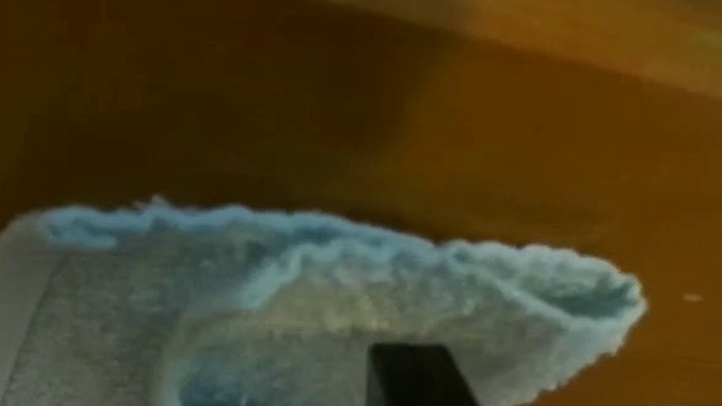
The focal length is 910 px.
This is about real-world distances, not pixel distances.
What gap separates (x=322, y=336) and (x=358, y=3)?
0.068 meters

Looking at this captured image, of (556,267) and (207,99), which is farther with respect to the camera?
(556,267)

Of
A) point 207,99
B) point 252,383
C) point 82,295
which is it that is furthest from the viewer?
point 252,383

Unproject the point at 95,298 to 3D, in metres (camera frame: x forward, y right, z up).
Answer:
(0.151, -0.046, -0.016)

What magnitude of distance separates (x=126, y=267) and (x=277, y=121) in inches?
1.41

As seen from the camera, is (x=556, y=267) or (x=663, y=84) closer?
(x=663, y=84)

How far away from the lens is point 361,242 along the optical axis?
154mm

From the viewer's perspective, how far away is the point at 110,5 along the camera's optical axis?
11.3 centimetres

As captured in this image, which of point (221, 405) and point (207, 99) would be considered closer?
point (207, 99)

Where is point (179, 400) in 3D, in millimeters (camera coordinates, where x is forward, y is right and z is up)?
(172, -36, -39)

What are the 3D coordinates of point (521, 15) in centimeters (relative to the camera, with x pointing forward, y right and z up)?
(13.2, 2.2, 2.6)

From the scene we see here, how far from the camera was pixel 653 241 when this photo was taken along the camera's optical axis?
184 mm

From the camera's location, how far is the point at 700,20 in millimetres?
148

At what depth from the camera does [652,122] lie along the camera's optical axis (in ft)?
0.503

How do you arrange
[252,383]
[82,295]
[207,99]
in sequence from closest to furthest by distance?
[207,99], [82,295], [252,383]

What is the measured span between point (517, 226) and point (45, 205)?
84 mm

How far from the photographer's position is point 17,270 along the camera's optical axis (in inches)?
5.67

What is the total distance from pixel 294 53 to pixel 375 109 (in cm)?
1.8

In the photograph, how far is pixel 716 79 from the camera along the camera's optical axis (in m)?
0.150

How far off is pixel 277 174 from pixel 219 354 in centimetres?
4.1

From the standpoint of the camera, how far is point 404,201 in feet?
0.517

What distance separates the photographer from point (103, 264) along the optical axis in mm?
144
